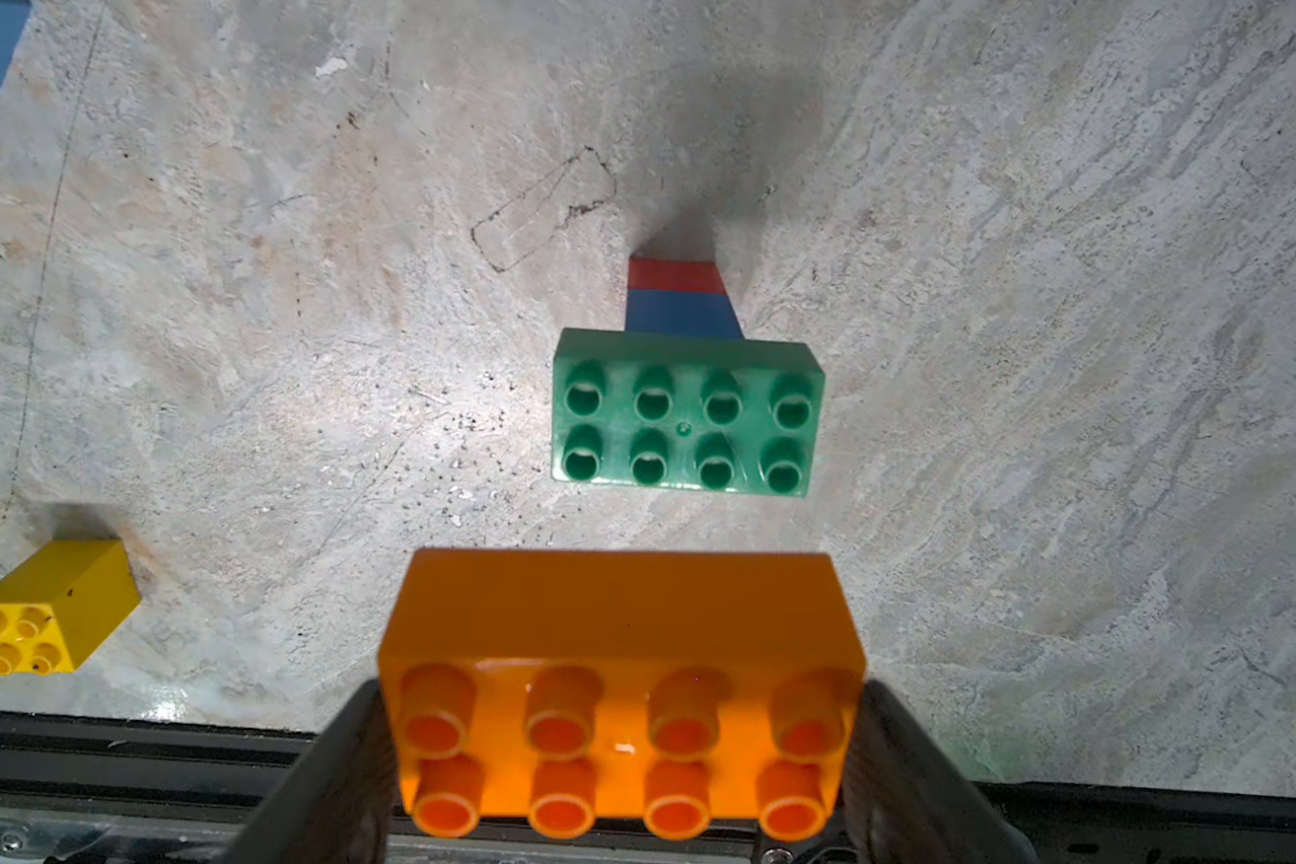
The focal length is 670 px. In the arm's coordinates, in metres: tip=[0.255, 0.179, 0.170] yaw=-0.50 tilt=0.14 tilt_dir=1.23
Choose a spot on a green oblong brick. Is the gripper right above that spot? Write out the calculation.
Green oblong brick: pixel (685, 415)
Spot straight below the gripper: (619, 722)
Offset right in the picture ≈ 0.014 m
Offset up in the picture ≈ 0.012 m
Picture right, in the arm's axes = (cos(yaw), sin(yaw)) = (cos(-0.50), sin(-0.50)) = (0.878, -0.479)
Picture up, in the arm's axes = (-sin(yaw), cos(yaw)) = (0.479, 0.878)
Move = offset right · picture right + offset up · picture up = 0.014 · (0.878, -0.479) + 0.012 · (0.479, 0.878) = (0.018, 0.004) m
Goal = tip + move = (0.255, 0.179) + (0.018, 0.004) = (0.273, 0.183) m
Length of the move = √(0.018² + 0.004²) = 0.018 m
Lined up (within 0.02 m)? 0.018 < 0.02, so yes
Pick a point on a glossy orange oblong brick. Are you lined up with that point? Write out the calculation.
Glossy orange oblong brick: pixel (625, 638)
Spot straight below the gripper: (619, 722)
Offset right in the picture ≈ 0.000 m
Offset up in the picture ≈ 0.016 m
Picture right, in the arm's axes = (cos(yaw), sin(yaw)) = (cos(-0.50), sin(-0.50)) = (0.878, -0.479)
Picture up, in the arm's axes = (-sin(yaw), cos(yaw)) = (0.479, 0.878)
Move = offset right · picture right + offset up · picture up = 0.000 · (0.878, -0.479) + 0.016 · (0.479, 0.878) = (0.008, 0.014) m
Goal = tip + move = (0.255, 0.179) + (0.008, 0.014) = (0.263, 0.193) m
Length of the move = √(0.008² + 0.014²) = 0.016 m
Lined up (within 0.02 m)? 0.016 < 0.02, so yes
